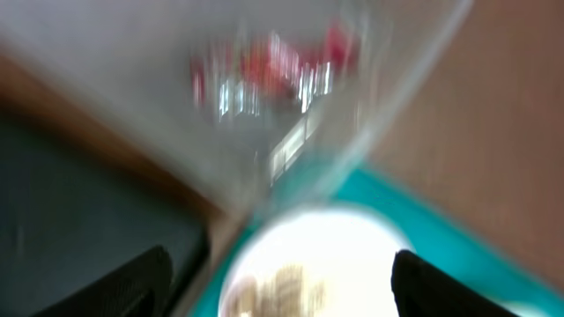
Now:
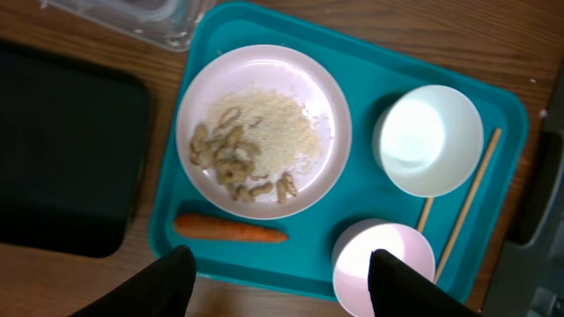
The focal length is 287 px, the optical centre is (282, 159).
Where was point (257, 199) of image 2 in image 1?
out of view
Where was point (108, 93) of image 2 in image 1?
[152, 214]
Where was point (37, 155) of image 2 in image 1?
[33, 265]
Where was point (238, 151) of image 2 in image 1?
out of view
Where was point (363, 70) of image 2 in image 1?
[444, 255]
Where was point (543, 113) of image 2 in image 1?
out of view
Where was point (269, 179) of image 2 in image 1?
out of view
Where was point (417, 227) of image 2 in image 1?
out of view
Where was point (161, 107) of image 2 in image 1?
[209, 244]
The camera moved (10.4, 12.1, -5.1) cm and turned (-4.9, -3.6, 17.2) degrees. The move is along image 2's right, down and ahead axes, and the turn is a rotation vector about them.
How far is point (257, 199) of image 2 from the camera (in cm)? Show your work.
Match in image 1: out of view, so can't triangulate
Estimated depth: about 33.0 cm
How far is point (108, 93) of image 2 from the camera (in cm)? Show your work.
Match in image 1: (152, 214)
Lens distortion: small
Without the rotation = (152, 214) rotated by (4.9, 3.6, -17.2) degrees = (192, 220)
Shift in y = 220 - 93 = 127 px
Pixels from centre = 220 - 159 = 61 px
Depth = (focal length * move down - pixels from centre * move ahead) / shift = (287 * 12.1 - 61 * (-5.1)) / 127 = (3472.7 - (-311.1)) / 127 = 3783.8 / 127 = 29.8 cm
